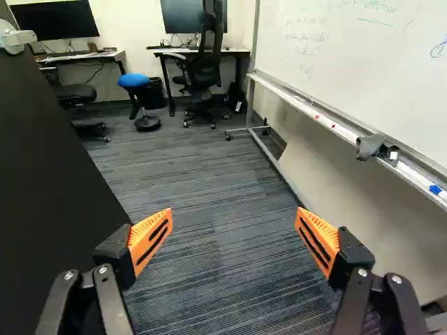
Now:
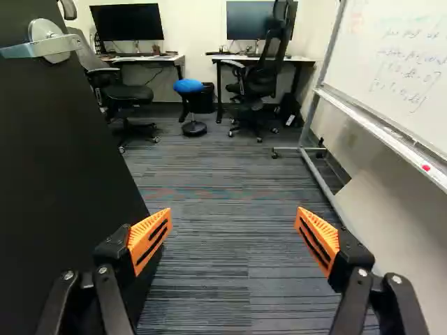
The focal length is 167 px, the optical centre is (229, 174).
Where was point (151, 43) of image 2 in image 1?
[85, 41]
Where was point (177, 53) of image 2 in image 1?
[115, 49]
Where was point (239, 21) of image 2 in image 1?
[176, 16]
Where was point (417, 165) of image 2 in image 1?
[312, 115]
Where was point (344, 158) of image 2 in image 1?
[283, 131]
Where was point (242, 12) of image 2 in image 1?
[178, 8]
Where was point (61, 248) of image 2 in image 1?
[43, 202]
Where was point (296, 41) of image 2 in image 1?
[232, 34]
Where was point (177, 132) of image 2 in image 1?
[130, 129]
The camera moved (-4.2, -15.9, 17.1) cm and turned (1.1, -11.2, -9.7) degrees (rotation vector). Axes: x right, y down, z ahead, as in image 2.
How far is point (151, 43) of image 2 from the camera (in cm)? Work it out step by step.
In image 1: (85, 41)
Lens distortion: too large to triangulate
Estimated depth ~ 227.2 cm
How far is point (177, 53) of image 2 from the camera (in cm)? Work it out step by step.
In image 1: (115, 49)
Lens distortion: small
Without the rotation = (115, 49) rotated by (-1.1, 11.2, 9.7) degrees = (178, 52)
Shift in x = 178 - 177 = 1 px, too small to triangulate
Estimated depth ~ 233.3 cm
